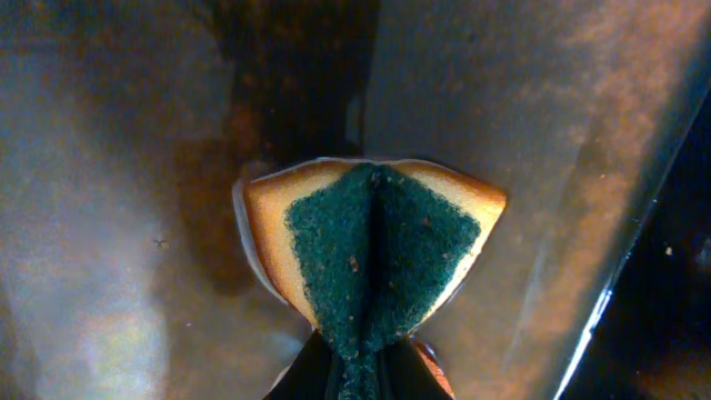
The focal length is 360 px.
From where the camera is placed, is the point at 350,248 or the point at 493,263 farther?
the point at 493,263

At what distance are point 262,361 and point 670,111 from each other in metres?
0.13

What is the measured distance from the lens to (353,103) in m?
0.07

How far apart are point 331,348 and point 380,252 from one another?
21mm

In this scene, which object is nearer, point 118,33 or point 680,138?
point 118,33

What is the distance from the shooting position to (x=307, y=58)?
72mm

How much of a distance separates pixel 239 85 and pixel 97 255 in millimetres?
51

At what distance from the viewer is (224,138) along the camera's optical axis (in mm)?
73

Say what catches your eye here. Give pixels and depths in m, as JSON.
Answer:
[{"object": "folded orange-and-green sponge", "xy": [372, 250], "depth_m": 0.073}]

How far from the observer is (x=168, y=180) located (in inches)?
3.03

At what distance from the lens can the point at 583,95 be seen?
85mm

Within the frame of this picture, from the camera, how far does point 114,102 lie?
2.73 inches

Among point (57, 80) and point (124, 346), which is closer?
point (57, 80)

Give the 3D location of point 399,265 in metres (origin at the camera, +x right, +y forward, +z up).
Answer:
(0.008, 0.070, -0.012)

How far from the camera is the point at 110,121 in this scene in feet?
0.23

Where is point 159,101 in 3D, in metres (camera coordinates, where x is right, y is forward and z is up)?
(-0.039, 0.071, 0.020)

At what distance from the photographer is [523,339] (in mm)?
116

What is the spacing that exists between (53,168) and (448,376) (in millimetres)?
120
